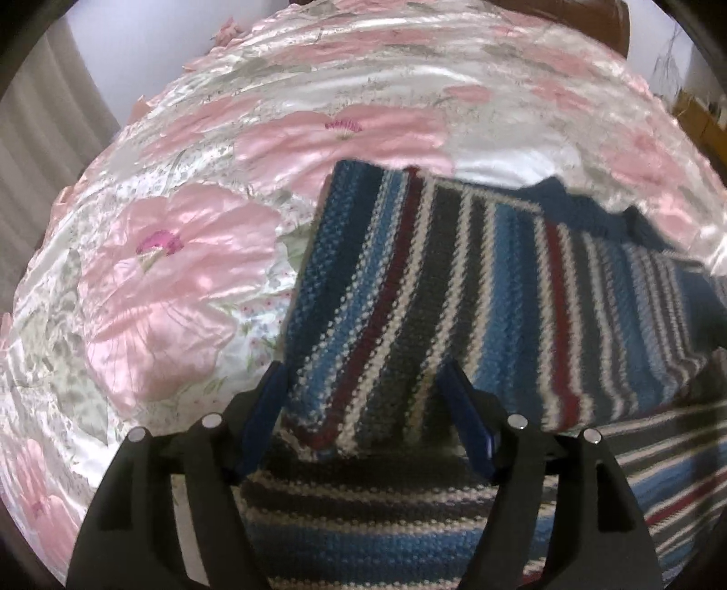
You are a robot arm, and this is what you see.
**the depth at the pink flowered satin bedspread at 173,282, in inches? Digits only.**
6.3

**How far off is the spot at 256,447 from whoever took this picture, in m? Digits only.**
0.074

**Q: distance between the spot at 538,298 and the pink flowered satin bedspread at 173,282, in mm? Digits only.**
237

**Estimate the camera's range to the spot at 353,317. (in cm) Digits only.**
13.7

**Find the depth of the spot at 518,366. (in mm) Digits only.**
129

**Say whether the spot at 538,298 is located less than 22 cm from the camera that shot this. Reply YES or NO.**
YES.

